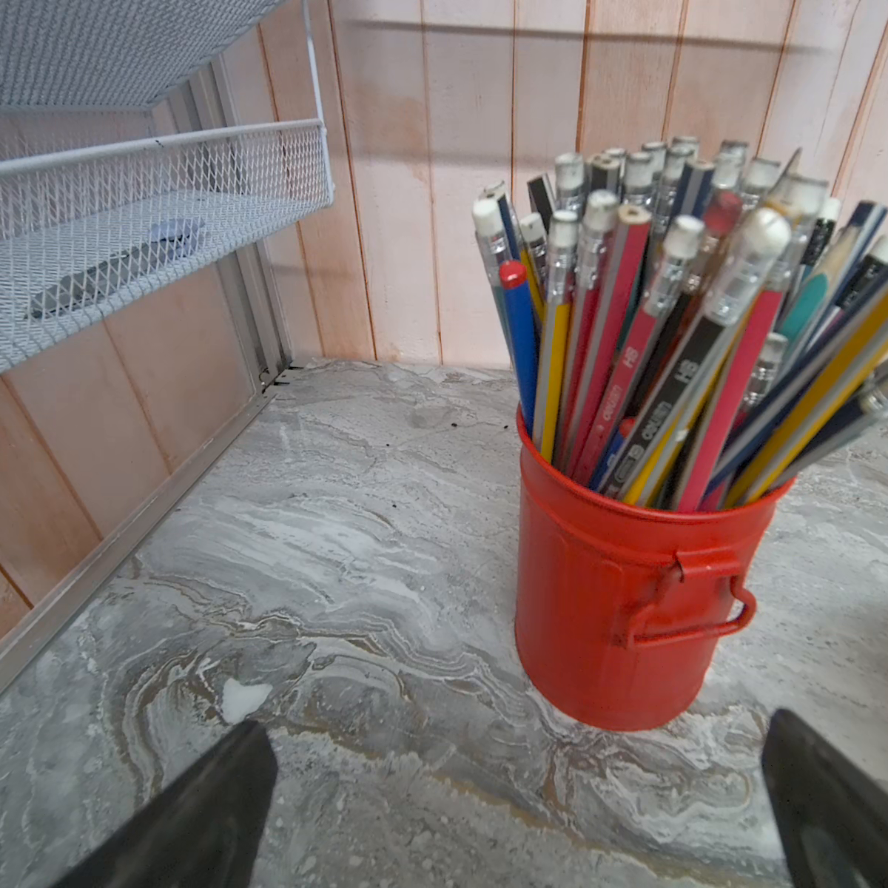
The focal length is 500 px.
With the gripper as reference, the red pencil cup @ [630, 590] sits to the right.
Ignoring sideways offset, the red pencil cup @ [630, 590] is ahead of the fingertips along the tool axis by 2.2 inches.
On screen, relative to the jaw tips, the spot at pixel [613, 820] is lower.
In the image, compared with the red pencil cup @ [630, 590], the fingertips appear lower.
